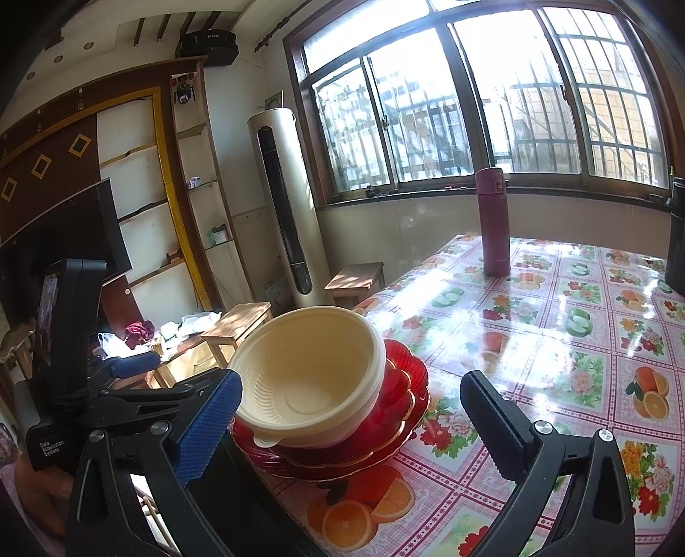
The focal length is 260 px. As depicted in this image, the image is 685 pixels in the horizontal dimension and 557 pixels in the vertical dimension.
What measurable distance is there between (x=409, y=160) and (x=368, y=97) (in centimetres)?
58.8

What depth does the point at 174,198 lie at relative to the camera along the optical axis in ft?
5.067

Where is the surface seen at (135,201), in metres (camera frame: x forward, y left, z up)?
(1.358, 1.561, 0.675)

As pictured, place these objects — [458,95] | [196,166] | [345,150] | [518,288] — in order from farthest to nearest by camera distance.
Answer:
1. [345,150]
2. [196,166]
3. [458,95]
4. [518,288]

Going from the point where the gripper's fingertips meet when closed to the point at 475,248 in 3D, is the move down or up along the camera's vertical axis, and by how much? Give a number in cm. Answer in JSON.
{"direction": "up", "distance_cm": 16.3}

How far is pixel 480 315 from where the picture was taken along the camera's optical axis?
1.272 feet

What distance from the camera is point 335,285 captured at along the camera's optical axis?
4.820 feet

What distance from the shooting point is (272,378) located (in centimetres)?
25.4

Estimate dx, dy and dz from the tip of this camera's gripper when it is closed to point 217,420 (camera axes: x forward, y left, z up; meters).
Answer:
(-0.046, 0.051, -0.011)

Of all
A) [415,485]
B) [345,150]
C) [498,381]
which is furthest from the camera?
[345,150]

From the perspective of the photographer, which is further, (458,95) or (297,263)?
(297,263)

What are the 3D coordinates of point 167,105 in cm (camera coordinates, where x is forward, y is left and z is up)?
(126.6, 140.4, 145.6)

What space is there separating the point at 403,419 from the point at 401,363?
79 millimetres

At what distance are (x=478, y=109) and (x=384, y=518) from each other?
5.626 feet

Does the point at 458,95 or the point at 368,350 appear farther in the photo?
the point at 458,95

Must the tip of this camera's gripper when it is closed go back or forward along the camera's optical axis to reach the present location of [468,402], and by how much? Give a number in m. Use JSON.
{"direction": "back", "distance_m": 0.032}

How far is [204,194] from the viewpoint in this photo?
167.9 centimetres

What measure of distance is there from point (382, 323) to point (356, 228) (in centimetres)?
165.8

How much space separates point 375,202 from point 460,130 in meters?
0.783

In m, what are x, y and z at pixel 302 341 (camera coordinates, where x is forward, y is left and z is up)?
(0.269, 0.049, -0.049)

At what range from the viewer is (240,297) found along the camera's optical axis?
2014 mm

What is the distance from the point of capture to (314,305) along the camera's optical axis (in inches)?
83.96

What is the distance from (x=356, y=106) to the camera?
1.636m

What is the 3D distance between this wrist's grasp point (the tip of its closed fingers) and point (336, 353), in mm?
127

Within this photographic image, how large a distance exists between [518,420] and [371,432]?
0.186 m

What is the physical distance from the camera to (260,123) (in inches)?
62.31

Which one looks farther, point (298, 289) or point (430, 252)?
point (298, 289)
